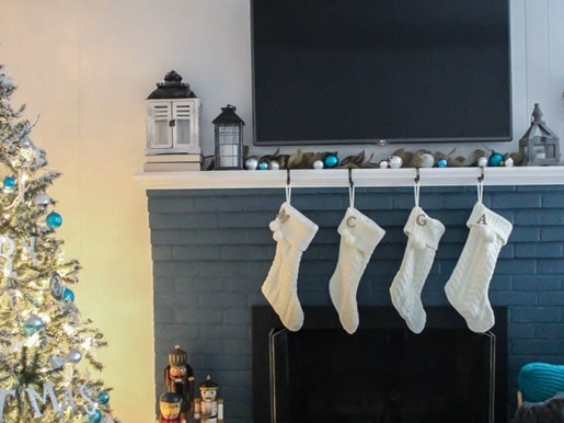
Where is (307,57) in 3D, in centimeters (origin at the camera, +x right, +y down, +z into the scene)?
(10, -62, 297)

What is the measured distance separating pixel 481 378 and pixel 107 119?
188 centimetres

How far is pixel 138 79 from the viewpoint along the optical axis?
307cm

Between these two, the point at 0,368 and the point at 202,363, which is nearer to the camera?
the point at 0,368

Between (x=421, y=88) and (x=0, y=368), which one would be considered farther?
(x=421, y=88)

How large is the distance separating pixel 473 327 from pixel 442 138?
76 cm

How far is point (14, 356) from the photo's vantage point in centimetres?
219

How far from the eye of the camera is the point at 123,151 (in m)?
3.07

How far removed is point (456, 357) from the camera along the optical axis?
2.97m

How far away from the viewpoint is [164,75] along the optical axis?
3.06 meters

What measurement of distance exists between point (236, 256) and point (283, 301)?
28cm

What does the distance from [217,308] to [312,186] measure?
0.63m

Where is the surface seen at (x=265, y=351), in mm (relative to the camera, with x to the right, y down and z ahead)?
(-66, 563, 2882)

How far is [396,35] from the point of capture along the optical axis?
2.98 meters

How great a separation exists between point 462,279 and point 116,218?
1448 mm

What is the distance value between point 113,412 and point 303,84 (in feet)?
5.29

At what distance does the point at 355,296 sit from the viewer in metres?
2.81

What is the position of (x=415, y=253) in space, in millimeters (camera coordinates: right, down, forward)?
(514, 164, 2814)

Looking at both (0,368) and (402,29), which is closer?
(0,368)

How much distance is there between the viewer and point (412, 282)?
281cm

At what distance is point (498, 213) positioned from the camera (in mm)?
2906
